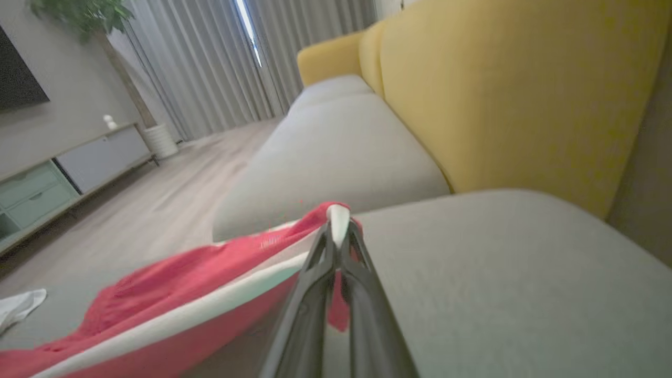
How far is pixel (132,88) from me, looking through this camera, in m? Format: JSON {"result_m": 2.72}
Range to pixel (411,324), in m? Format: JSON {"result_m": 0.23}
Pixel (87,242) and pixel (57,93): distance, in m? Format: JSON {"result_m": 1.68}
Report the depth value at pixel (120,159). [m] Format: JSON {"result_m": 2.33}
Please tell me the depth of pixel (518,206) as seen from the camera. [m] Format: JSON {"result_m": 0.35}
